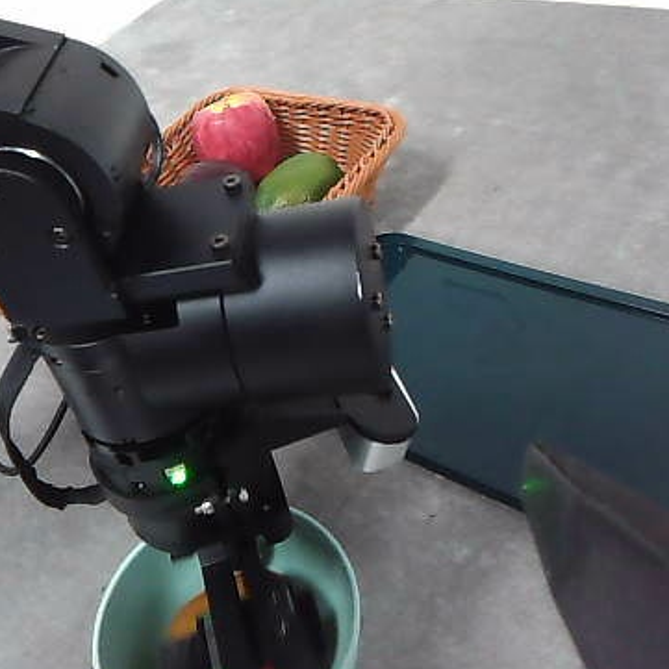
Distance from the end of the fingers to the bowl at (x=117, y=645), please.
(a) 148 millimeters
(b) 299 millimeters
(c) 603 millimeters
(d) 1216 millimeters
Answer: b
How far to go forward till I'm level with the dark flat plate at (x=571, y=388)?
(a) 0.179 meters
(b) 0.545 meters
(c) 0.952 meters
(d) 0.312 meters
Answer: d
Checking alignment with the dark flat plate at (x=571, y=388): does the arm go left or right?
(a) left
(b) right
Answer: b
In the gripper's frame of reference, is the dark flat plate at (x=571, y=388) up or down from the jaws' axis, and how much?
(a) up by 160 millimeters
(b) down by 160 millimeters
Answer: b
